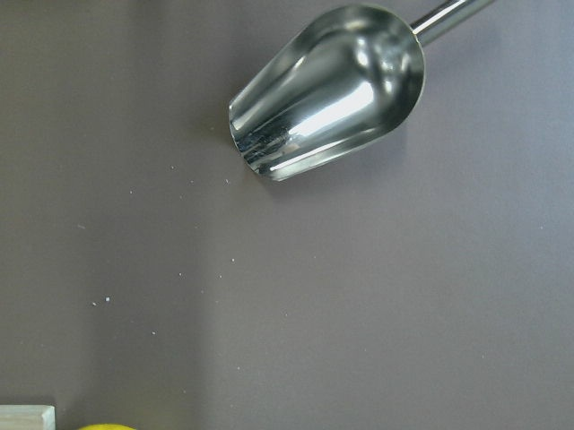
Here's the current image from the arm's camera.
<question>Looking at this photo, what's the depth of point [395, 55] in cm? Return JSON.</question>
<answer>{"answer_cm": 29.5}</answer>
<question>How far away does point [146, 214] sit from the point where this was shot in cm? Return JSON.</question>
<answer>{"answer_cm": 32.5}</answer>
<question>How far into the scene is point [125, 323], counting from the camera in cm? Return JSON.</question>
<answer>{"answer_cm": 32.6}</answer>
